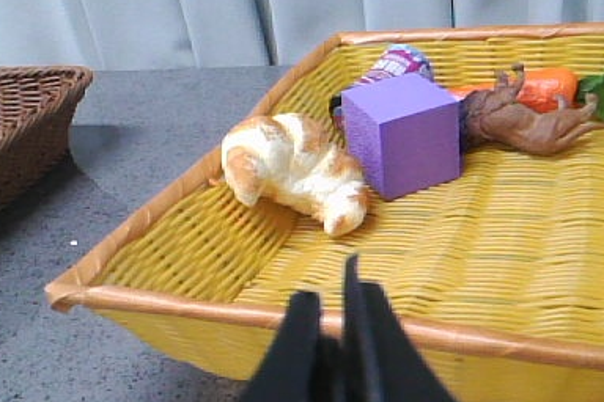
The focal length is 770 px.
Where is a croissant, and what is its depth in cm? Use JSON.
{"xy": [282, 157], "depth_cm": 46.6}
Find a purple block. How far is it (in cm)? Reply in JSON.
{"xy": [400, 118], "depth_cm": 49.0}
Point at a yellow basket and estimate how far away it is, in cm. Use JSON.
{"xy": [589, 278], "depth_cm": 40.7}
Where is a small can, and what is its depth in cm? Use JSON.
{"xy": [400, 60], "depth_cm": 58.4}
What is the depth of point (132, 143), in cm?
67.6
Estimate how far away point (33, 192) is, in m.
0.614
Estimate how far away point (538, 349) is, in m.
0.277
